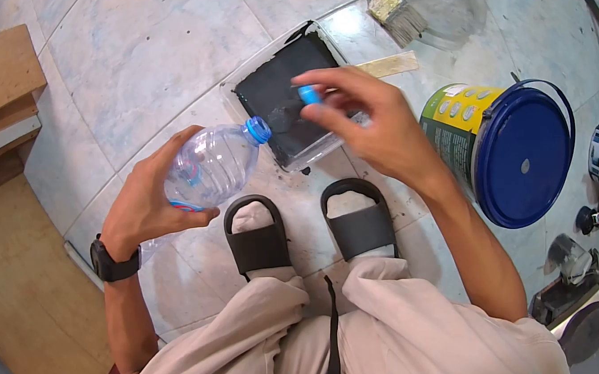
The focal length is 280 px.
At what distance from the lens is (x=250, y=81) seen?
387 mm

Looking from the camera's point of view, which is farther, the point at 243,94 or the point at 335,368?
the point at 243,94

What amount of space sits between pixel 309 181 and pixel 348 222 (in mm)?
94

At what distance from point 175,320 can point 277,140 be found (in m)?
0.53

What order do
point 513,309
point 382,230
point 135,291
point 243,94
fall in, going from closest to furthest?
1. point 513,309
2. point 135,291
3. point 243,94
4. point 382,230

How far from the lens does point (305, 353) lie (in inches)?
12.57

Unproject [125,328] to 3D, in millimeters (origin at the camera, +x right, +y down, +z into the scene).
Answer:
(-222, 178, 264)

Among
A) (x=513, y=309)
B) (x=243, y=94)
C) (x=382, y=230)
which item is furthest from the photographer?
(x=382, y=230)

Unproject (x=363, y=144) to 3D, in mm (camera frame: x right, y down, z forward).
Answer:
(57, -39, 242)

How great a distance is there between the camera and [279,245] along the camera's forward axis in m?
0.47

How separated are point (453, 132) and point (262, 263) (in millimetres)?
377

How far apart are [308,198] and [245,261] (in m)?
0.16

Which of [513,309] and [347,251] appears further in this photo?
[347,251]

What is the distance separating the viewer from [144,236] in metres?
0.27

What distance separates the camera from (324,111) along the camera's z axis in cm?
25.2

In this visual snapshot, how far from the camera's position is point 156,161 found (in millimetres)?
274

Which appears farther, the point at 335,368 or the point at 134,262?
the point at 335,368

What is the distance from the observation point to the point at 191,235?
1.670 feet

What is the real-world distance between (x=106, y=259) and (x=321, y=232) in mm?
364

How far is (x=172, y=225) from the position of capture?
28.0 cm

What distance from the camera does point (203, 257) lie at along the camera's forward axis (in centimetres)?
53.0

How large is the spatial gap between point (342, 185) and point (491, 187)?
24.8cm

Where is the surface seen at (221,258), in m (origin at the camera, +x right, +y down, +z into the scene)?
(-0.158, 0.143, 0.530)
